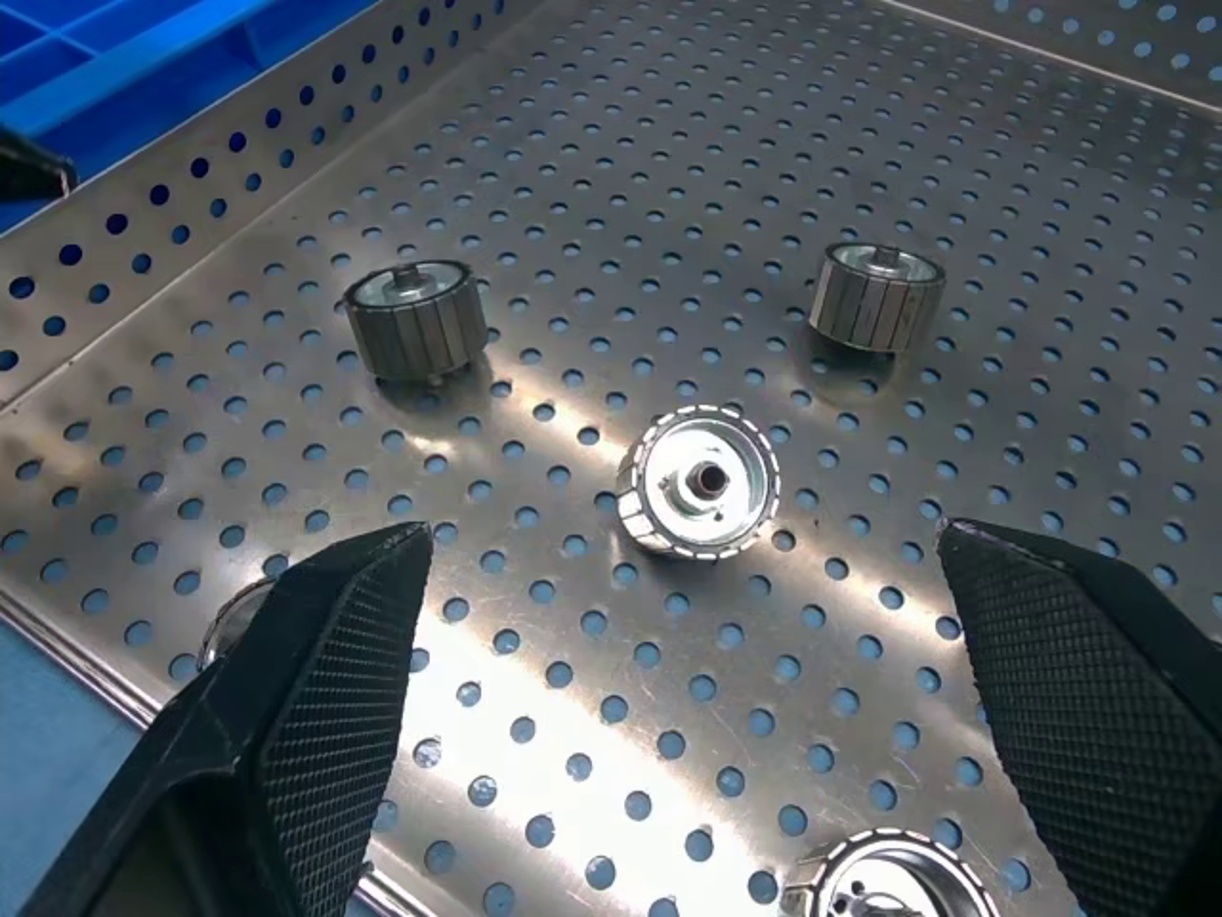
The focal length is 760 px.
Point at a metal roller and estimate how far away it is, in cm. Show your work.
Pixel: (875, 291)
Edges: (820, 282), (930, 313)
Span in the image = √((930 − 820)² + (313 − 282)²) = 114 px
Physical span ≈ 3.5 cm
Distance = focal length × physical span / span in the image = 760 × 3.5 / 114 = 23.3 cm
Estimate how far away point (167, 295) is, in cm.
25.3
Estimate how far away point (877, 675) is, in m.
0.197
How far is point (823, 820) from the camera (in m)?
0.178
